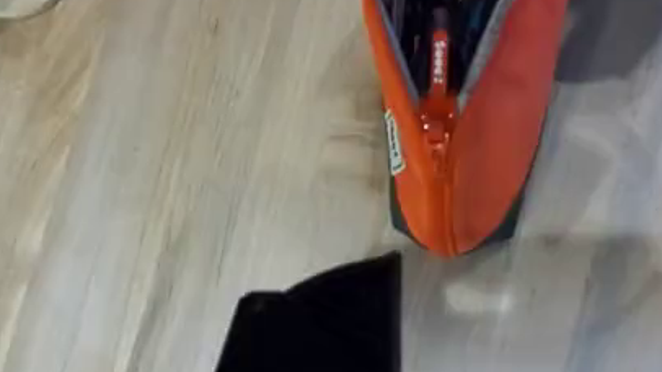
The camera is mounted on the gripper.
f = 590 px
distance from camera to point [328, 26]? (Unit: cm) roughly 41.0cm
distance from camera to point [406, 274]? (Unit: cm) roughly 37.0cm
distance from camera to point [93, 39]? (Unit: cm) roughly 45.8cm
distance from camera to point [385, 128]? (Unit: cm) roughly 38.9cm
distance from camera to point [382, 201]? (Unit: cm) roughly 38.2cm
